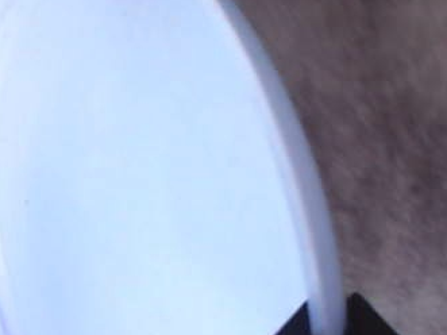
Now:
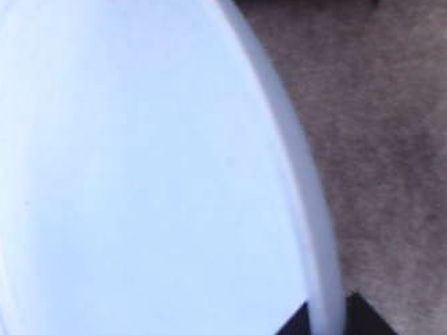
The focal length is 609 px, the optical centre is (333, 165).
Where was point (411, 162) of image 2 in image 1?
[393, 125]
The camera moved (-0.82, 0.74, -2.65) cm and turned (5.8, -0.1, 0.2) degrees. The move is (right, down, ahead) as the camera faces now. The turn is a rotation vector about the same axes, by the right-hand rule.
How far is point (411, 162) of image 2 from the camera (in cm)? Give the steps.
Same point in image 1: (393, 125)
Lens distortion: small
Corrected for the turn = (393, 125) rotated by (-5.8, 0.1, -0.2) degrees = (394, 187)
Parallax in y = 187 - 162 = 25 px
Pixels from centre = 187 - 165 = 22 px
Depth = (focal length × move down - pixels from centre × move ahead) / parallax = (609 × 0.74 - 22 × (-2.65)) / 25 = (450.66 - (-58.3)) / 25 = 508.96 / 25 = 20.4 cm
